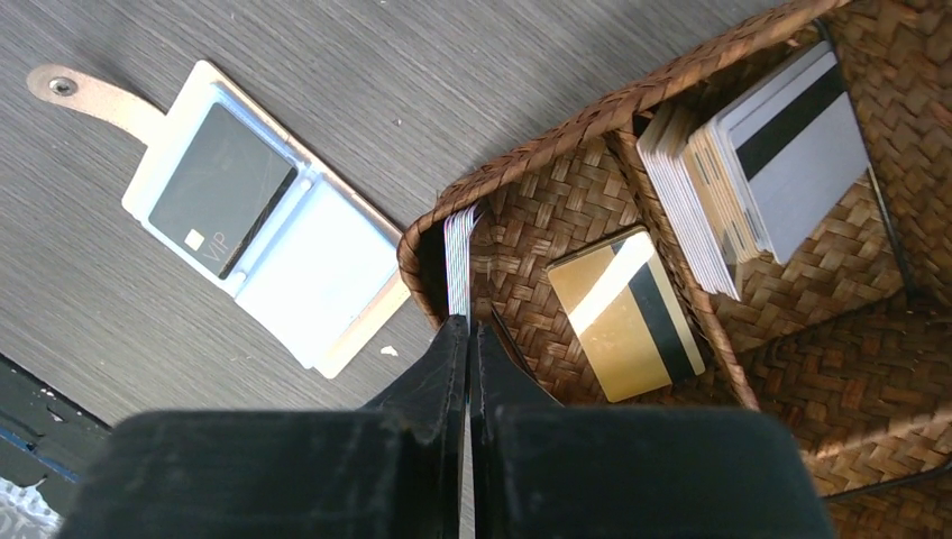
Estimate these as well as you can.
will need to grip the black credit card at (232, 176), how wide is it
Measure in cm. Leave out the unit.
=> 5.3
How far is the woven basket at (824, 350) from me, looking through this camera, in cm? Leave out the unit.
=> 22.8
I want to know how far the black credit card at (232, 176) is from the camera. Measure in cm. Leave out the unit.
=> 25.6
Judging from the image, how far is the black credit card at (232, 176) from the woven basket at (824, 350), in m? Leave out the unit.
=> 0.308
